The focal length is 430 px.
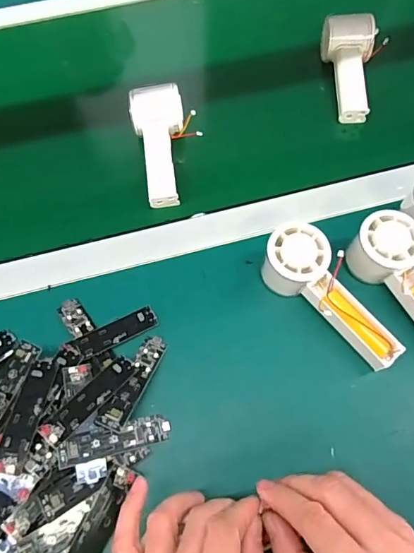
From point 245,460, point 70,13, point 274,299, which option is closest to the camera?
point 245,460

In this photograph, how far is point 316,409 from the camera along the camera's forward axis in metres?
0.40

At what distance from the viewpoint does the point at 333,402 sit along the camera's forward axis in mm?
402

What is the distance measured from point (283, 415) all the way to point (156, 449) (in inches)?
4.67

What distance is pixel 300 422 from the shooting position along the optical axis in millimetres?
402

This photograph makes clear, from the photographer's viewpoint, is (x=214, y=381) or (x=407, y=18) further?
(x=407, y=18)

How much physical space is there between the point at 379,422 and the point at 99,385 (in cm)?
24.9

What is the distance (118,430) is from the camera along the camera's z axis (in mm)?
366

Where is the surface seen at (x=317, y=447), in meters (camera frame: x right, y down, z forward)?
(0.097, 0.150, 0.391)

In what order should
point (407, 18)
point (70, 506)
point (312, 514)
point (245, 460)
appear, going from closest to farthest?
point (312, 514), point (70, 506), point (245, 460), point (407, 18)

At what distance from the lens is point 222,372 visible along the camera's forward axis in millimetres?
418

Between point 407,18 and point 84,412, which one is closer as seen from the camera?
point 84,412

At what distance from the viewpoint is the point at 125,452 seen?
37.1cm

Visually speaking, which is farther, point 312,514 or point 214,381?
point 214,381

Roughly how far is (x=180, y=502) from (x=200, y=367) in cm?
12.9

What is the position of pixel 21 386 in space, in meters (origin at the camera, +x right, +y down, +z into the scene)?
(-0.156, 0.092, 0.370)

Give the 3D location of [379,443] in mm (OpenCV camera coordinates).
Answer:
(150, 145, 386)

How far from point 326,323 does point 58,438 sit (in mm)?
256

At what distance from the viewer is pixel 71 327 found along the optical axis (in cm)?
42.4

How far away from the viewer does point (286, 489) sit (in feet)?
0.97

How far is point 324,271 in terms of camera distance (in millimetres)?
397

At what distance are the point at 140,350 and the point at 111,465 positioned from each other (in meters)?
0.10

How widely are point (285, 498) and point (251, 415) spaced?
0.12 m
